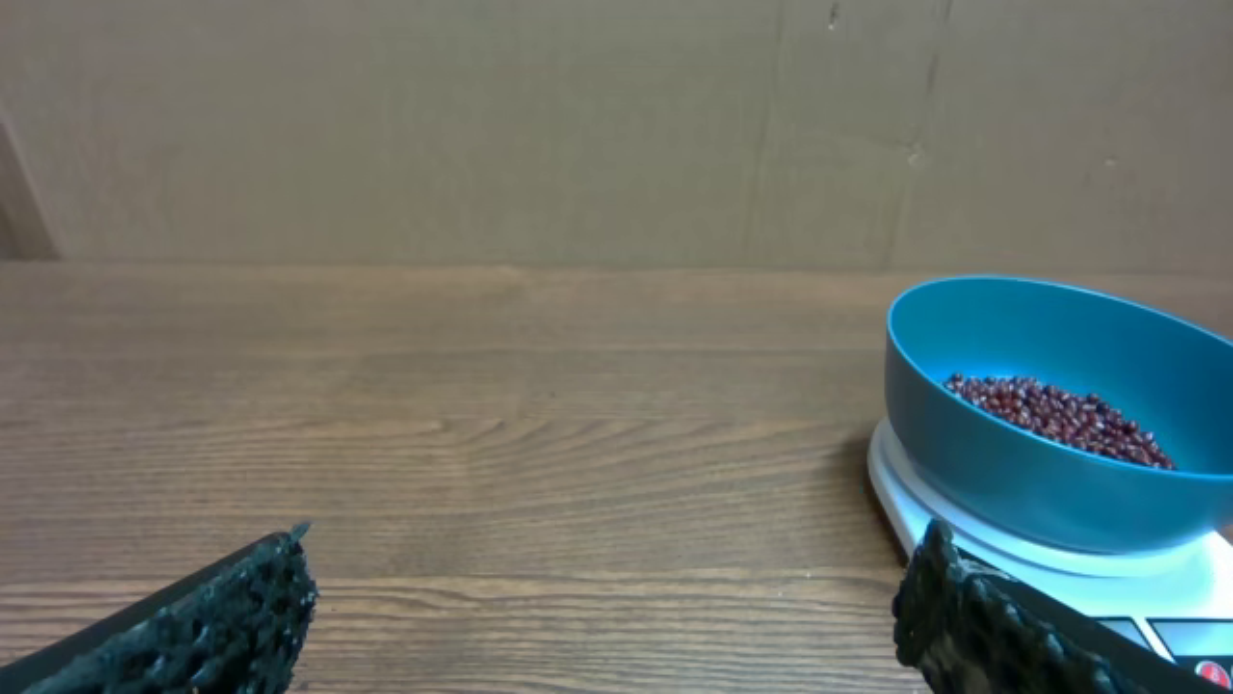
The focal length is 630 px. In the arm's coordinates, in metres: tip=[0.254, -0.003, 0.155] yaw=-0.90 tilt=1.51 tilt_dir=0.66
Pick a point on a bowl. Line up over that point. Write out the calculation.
Bowl: at (973, 326)
Going straight down, the gripper lands: below the picture
Error right in the picture ≈ 0.209 m
Error up in the picture ≈ 0.252 m
Picture right, in the arm's axes = (cos(yaw), sin(yaw)) = (cos(-0.90), sin(-0.90)) = (0.622, -0.783)
Picture up, in the arm's axes = (-sin(yaw), cos(yaw)) = (0.783, 0.622)
Move = error right × picture right + error up × picture up = 0.209 × (0.622, -0.783) + 0.252 × (0.783, 0.622) = (0.327, -0.007) m
Target = tip + move = (0.254, -0.003) + (0.327, -0.007) = (0.581, -0.010) m
Distance to move = √(0.327² + (-0.007)²) = 0.327 m
Lined up to begin with (within 0.02 m)? 0.327 ≥ 0.02, so no
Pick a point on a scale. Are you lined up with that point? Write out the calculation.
Scale: at (1153, 594)
Going straight down, the gripper lands: below the picture
Error right in the picture ≈ 0.236 m
Error up in the picture ≈ 0.112 m
Picture right, in the arm's axes = (cos(yaw), sin(yaw)) = (cos(-0.90), sin(-0.90)) = (0.622, -0.783)
Picture up, in the arm's axes = (-sin(yaw), cos(yaw)) = (0.783, 0.622)
Move = error right × picture right + error up × picture up = 0.236 × (0.622, -0.783) + 0.112 × (0.783, 0.622) = (0.234, -0.115) m
Target = tip + move = (0.254, -0.003) + (0.234, -0.115) = (0.488, -0.118) m
Distance to move = √(0.234² + (-0.115)²) = 0.261 m
Lined up (within 0.02 m)? 0.261 ≥ 0.02, so no
